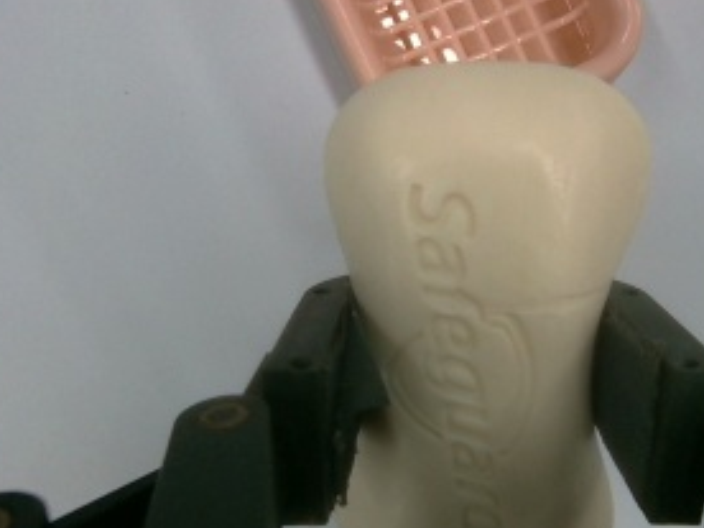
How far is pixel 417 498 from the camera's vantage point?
0.284ft

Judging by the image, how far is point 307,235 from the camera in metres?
0.198

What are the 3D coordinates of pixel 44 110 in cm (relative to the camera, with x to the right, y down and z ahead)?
(-10.7, -5.4, 21.0)

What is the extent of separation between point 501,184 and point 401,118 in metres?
0.018

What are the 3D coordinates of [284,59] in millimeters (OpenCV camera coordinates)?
(-23, -71, 200)

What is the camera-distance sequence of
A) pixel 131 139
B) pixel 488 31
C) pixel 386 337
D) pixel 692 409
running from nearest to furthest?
pixel 692 409 → pixel 386 337 → pixel 488 31 → pixel 131 139

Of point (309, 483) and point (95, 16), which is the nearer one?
point (309, 483)

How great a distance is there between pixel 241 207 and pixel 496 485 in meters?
0.143

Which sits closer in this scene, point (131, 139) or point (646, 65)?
point (646, 65)

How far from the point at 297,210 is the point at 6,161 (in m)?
0.103

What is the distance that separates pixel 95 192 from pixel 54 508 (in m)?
0.112

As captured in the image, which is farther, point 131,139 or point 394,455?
point 131,139

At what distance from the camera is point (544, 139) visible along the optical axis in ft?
0.248

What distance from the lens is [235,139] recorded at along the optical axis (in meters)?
0.202

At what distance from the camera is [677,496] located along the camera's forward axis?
0.069 m

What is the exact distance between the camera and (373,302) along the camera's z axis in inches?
3.41

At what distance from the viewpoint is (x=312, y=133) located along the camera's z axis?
19.9 centimetres

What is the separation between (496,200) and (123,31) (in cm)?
18.0

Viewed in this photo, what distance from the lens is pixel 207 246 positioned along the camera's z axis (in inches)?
7.96

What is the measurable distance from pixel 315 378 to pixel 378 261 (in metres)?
0.021

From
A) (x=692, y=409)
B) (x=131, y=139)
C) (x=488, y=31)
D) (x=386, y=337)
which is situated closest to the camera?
(x=692, y=409)

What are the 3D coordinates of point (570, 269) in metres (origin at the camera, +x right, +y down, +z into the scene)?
(0.032, 0.001, 0.078)

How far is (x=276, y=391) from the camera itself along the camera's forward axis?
0.072 metres
